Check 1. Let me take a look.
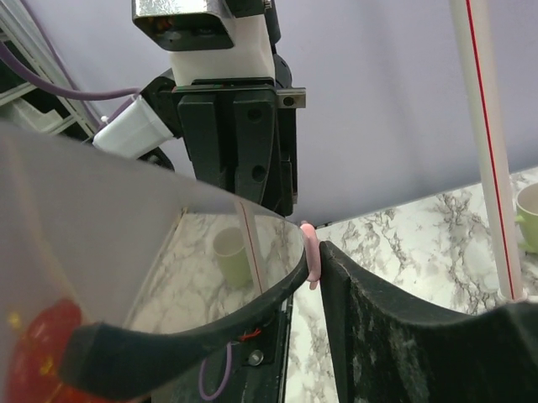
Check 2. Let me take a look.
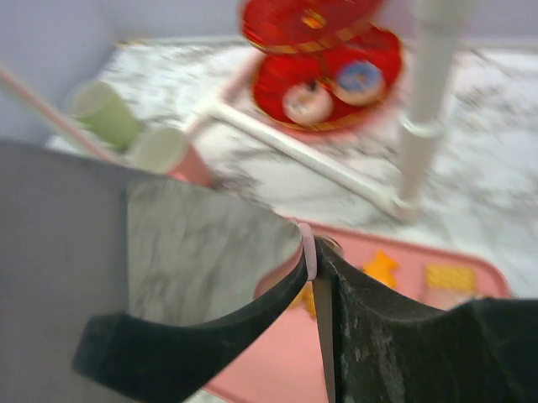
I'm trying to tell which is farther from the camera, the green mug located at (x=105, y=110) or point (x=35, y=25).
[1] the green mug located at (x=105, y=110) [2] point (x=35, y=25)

2

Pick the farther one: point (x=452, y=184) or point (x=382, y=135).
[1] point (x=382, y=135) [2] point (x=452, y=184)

1

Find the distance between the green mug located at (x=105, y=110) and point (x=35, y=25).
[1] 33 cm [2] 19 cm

1

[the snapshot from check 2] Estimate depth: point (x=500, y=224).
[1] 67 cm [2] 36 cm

2

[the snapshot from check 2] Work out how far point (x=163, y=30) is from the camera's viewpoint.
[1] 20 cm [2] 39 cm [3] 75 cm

3

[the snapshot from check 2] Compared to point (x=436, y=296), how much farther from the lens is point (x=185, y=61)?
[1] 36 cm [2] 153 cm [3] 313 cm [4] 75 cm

1

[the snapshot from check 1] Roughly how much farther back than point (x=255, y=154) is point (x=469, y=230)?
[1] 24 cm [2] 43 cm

2

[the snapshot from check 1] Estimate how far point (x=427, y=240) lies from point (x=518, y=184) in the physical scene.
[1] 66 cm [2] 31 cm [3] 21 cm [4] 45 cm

3

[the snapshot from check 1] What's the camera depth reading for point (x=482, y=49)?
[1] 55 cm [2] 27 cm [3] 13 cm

2

